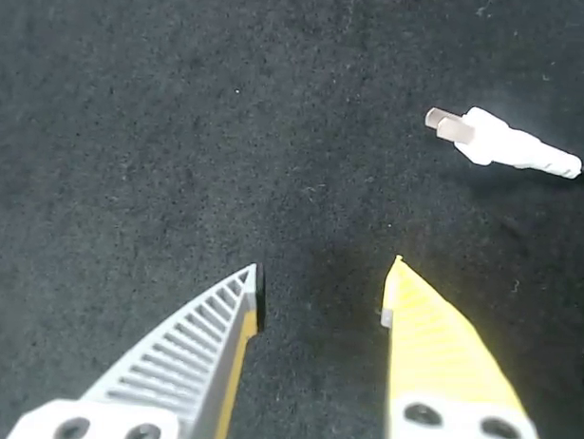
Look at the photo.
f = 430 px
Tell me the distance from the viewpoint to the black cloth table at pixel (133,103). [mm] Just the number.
160
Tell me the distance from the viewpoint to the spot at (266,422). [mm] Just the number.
154
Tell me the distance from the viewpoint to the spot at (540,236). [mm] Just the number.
154
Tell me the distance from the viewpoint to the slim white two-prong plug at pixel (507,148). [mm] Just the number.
145
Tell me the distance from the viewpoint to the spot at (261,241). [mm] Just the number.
157
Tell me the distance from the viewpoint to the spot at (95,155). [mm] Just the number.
160
